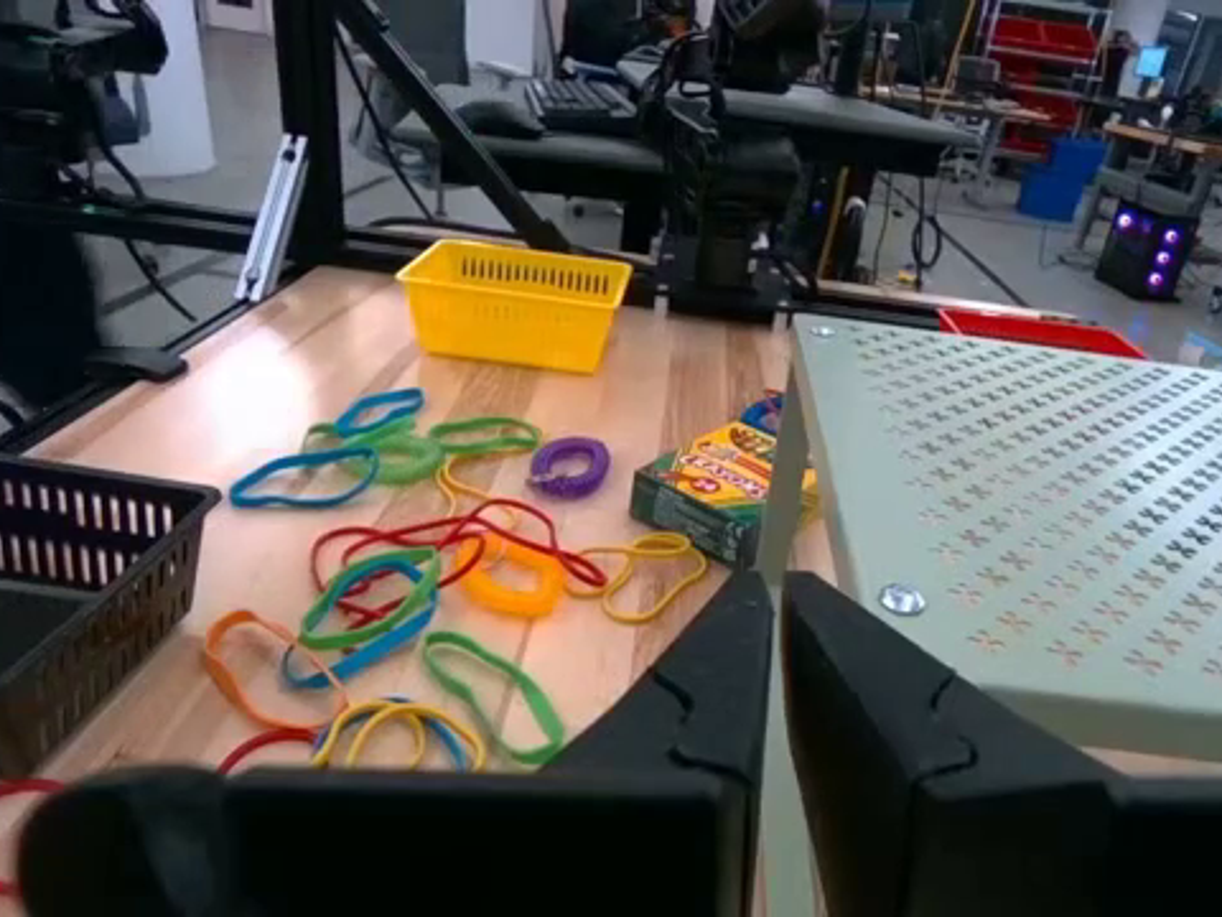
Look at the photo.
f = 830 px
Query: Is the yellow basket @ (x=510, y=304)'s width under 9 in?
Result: Yes
